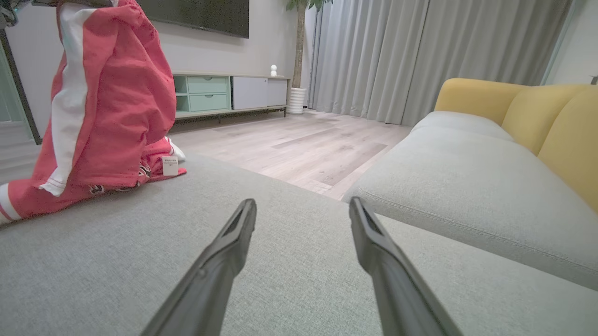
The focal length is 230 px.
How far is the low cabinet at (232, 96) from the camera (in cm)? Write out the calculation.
Real size ≈ 36.1 cm
Edges: (231, 74), (233, 112)
Size in the image = √((233 - 231)² + (112 - 74)²) = 38 px
Distance = focal length × real size / size in the image = 230 × 36.1 / 38 = 218.5 cm
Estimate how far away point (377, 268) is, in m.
0.076
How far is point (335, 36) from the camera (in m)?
3.441
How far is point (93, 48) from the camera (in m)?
0.261
